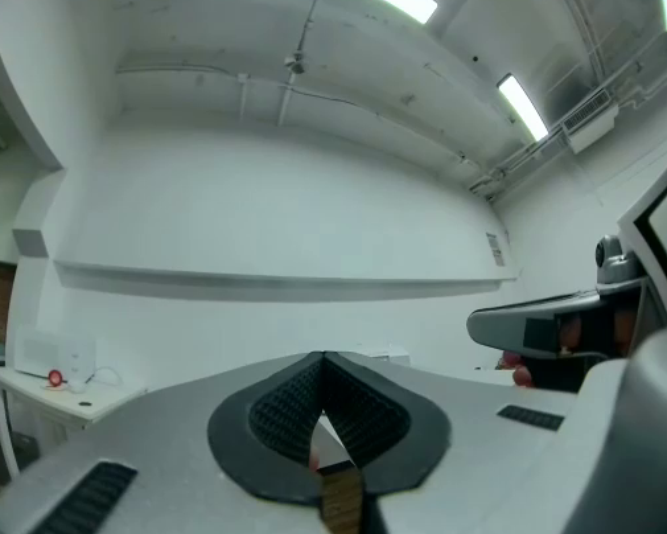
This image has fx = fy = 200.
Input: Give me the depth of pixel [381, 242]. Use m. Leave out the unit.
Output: 1.73
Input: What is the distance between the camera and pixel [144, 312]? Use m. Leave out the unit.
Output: 0.97
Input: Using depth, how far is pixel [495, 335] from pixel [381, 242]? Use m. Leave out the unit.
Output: 1.65
